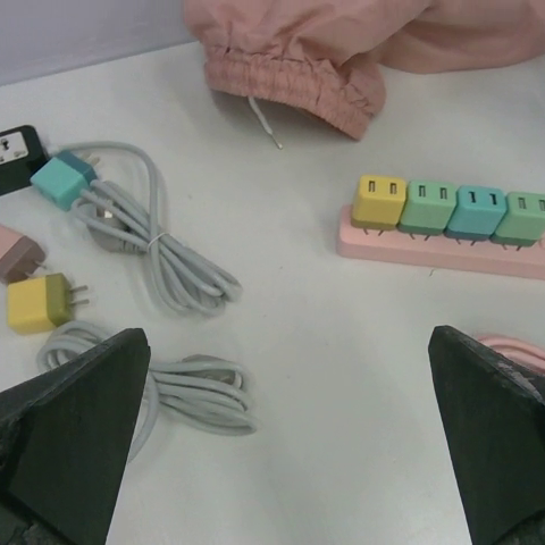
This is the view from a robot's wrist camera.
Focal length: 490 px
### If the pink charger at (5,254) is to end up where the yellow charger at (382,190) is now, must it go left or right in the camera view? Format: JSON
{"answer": "right"}

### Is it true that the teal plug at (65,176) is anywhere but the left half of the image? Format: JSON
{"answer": "no"}

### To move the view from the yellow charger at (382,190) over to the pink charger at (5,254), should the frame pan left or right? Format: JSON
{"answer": "left"}

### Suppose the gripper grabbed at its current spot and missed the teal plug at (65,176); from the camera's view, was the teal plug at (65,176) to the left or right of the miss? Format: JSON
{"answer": "left"}

